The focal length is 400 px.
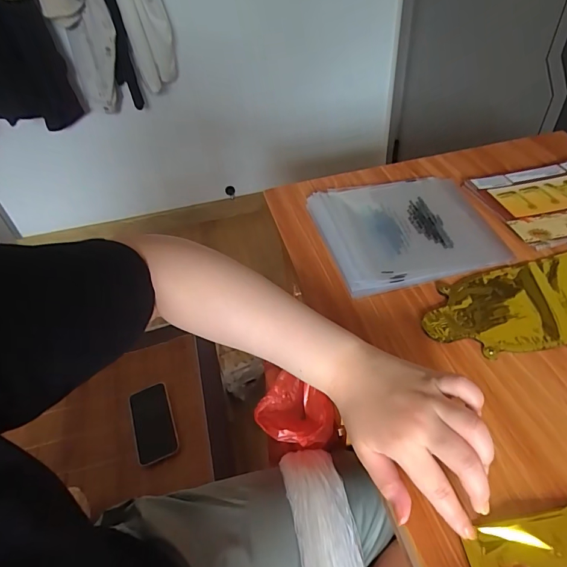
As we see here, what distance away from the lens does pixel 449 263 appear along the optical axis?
48.2 cm

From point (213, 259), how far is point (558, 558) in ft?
1.192

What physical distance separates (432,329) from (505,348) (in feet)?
0.241

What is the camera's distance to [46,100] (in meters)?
1.319

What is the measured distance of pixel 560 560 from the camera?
0.257 meters

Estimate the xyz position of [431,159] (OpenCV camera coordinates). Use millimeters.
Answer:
(243, -201, 656)

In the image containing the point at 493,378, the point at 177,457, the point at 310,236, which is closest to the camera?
the point at 493,378

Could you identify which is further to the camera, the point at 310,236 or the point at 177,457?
the point at 177,457

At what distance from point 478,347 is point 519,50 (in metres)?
1.381

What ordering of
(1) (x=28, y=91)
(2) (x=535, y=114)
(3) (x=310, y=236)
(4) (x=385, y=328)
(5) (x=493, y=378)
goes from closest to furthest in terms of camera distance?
(5) (x=493, y=378)
(4) (x=385, y=328)
(3) (x=310, y=236)
(1) (x=28, y=91)
(2) (x=535, y=114)

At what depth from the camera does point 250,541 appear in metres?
0.461

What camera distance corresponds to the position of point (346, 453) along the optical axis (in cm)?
58.7

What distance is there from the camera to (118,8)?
125.3cm

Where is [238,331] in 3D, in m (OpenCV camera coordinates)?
(-0.040, 0.046, 0.372)

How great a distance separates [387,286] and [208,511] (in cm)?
35.3

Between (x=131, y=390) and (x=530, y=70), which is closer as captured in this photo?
(x=131, y=390)

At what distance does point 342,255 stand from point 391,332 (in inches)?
4.97

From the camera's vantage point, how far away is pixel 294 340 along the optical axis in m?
0.351

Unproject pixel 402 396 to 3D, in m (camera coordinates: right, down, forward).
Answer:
(0.092, 0.088, 0.300)

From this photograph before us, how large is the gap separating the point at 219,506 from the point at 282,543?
89mm

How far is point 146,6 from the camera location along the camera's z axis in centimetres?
126.7

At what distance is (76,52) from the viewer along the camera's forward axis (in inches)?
51.71

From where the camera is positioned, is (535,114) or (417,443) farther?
(535,114)
